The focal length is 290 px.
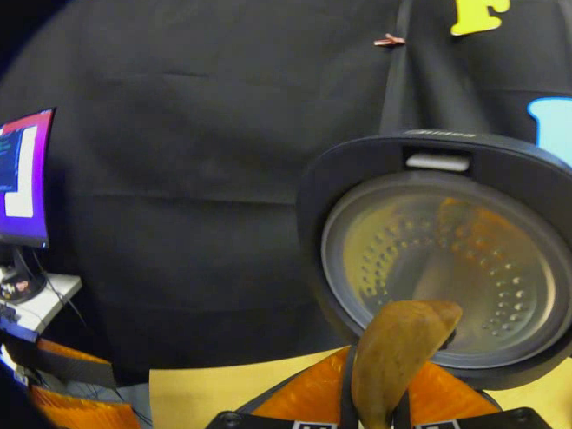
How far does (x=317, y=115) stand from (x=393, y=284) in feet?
2.47

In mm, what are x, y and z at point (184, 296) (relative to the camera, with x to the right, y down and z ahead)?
(-340, 280, 811)

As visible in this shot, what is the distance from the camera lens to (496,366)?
0.15 m

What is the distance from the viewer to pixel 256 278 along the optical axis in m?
0.88

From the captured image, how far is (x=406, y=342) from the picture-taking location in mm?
85

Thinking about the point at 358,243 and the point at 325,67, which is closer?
the point at 358,243

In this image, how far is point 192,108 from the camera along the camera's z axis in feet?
2.37

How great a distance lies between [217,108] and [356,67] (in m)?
0.50

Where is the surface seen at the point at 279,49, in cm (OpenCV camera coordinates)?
(-7.0, -59.0, 75.1)

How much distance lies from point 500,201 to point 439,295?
114 mm

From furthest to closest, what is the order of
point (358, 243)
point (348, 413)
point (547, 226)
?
point (358, 243) > point (547, 226) > point (348, 413)

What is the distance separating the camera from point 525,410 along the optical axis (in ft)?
0.13

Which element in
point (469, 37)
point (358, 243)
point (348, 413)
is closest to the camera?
point (348, 413)

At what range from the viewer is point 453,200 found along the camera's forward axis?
14.5cm

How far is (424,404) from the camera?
2.72 inches

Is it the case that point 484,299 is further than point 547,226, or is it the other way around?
point 484,299

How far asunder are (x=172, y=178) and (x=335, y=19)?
81.4 cm

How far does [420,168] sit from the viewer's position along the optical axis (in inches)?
5.74

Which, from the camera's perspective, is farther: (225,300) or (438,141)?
(225,300)

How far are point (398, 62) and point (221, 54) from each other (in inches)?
24.86

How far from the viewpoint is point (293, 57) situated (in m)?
0.77

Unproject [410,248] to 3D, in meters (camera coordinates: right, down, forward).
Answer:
(0.095, 0.030, 0.198)

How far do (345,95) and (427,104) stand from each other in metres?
0.28
